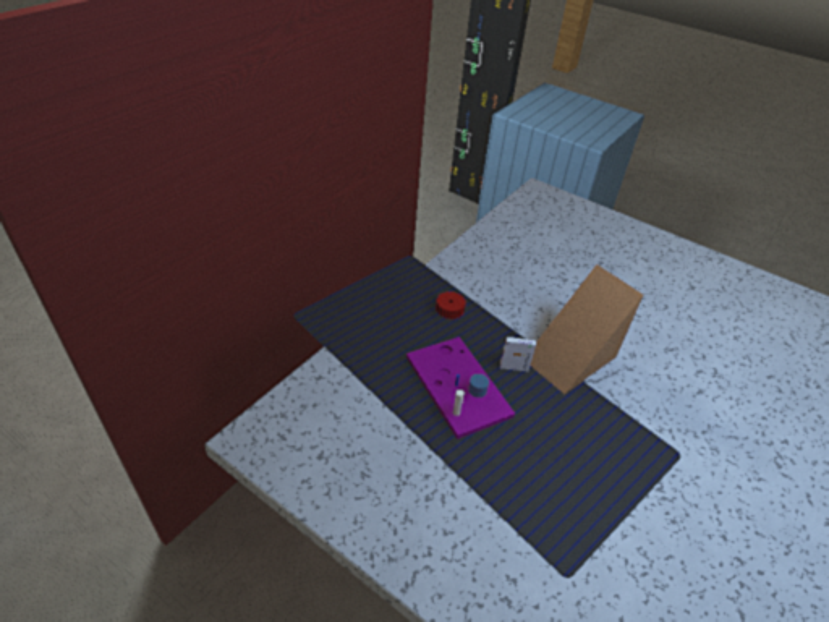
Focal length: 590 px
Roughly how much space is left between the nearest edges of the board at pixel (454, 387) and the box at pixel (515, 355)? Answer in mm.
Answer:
31 millimetres
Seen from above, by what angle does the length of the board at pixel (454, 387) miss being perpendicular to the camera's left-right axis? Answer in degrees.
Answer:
29°
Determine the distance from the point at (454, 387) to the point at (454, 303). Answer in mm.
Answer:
170 millimetres
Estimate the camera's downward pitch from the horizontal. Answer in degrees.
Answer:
43°
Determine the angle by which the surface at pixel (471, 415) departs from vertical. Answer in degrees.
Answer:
90°
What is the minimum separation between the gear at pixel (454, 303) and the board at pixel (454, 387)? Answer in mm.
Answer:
49 millimetres
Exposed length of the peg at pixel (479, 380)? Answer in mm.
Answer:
21 millimetres
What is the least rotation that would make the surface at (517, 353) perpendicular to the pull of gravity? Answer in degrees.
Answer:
90°
